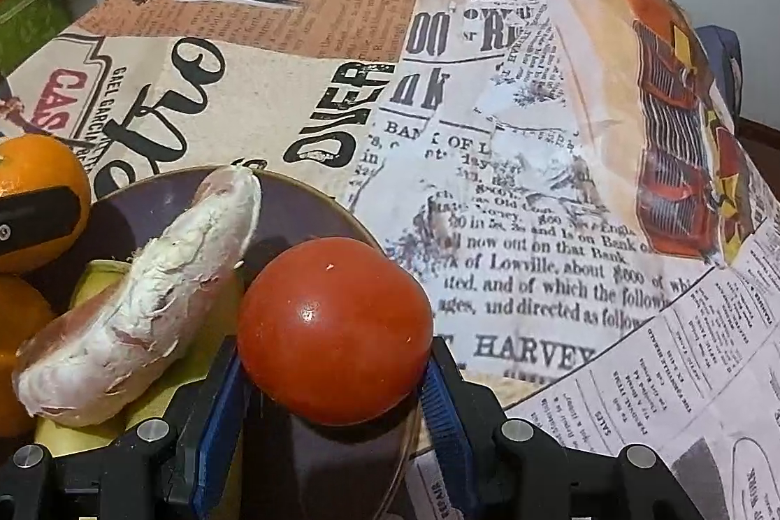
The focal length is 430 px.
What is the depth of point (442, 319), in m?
0.16
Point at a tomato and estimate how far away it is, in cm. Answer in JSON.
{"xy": [333, 321], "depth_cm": 9.2}
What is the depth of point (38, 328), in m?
0.13
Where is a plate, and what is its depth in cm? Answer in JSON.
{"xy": [317, 491], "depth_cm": 10.8}
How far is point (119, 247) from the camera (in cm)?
17.9
